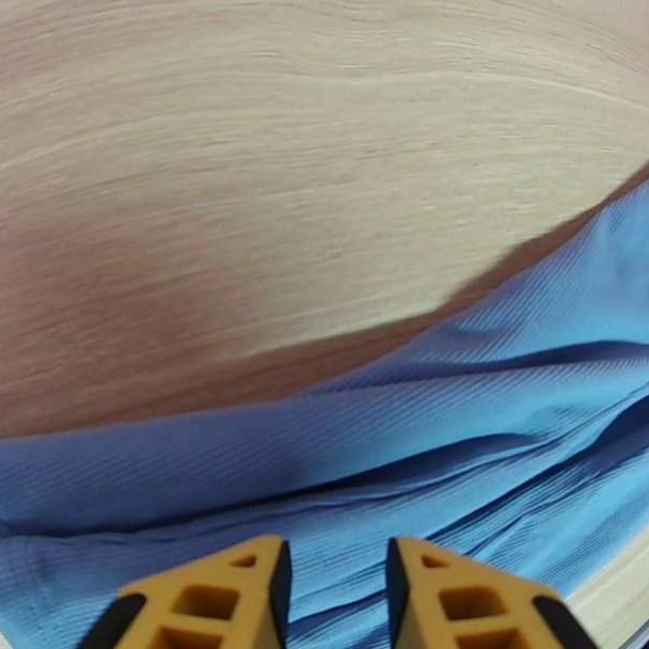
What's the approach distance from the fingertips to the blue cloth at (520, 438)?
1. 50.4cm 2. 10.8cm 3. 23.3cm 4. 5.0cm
4
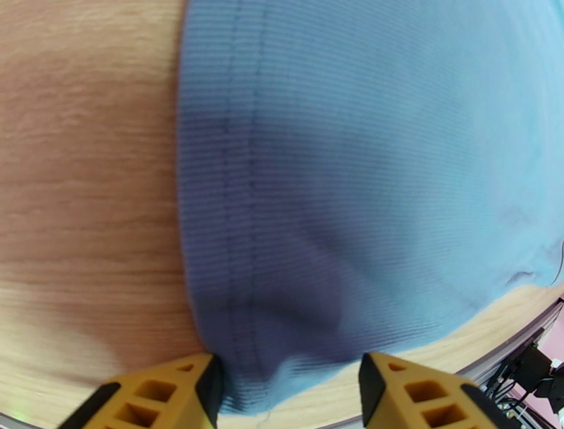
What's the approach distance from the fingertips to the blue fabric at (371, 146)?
2.1cm
